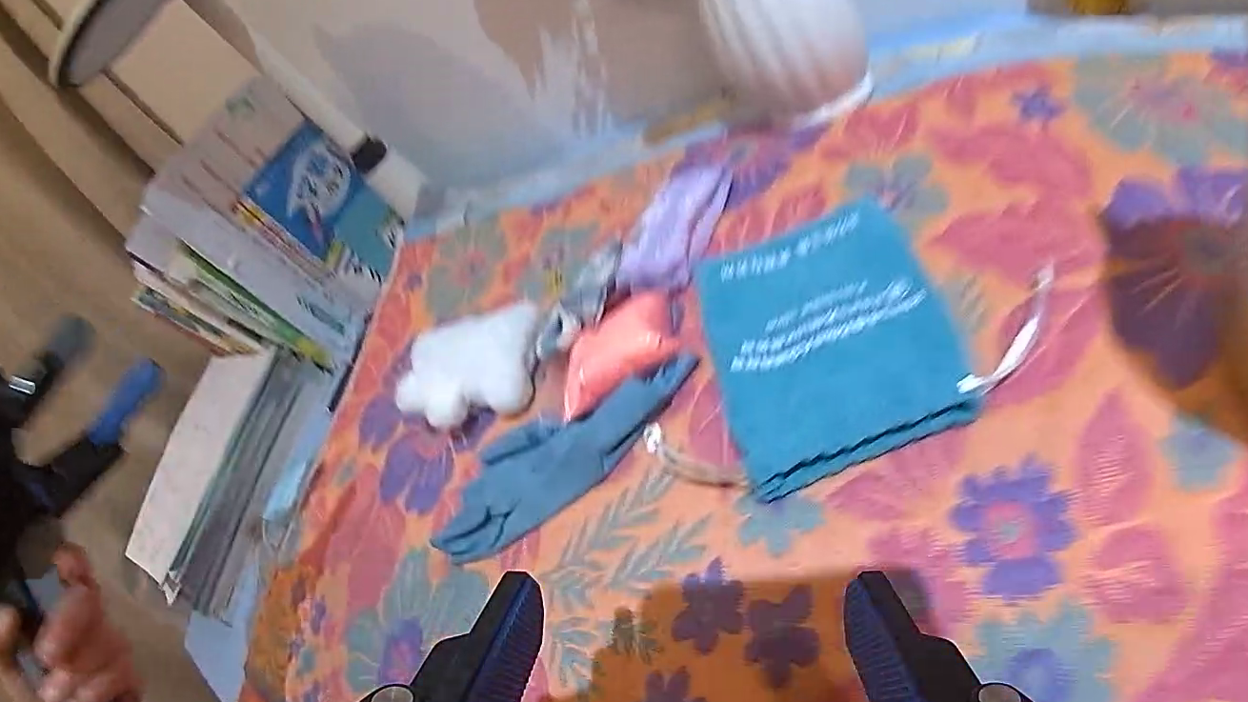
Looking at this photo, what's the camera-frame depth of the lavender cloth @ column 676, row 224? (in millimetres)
Around 290 millimetres.
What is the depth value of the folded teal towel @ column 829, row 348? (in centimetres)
Close to 22.0 centimetres.
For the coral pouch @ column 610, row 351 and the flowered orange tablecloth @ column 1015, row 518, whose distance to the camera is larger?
The coral pouch, by depth.
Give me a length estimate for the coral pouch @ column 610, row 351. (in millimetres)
around 57 millimetres
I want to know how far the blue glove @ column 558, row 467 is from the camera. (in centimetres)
I'd estimate 25.9 centimetres.
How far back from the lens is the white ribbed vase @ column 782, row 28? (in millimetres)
Somewhere near 257 millimetres.
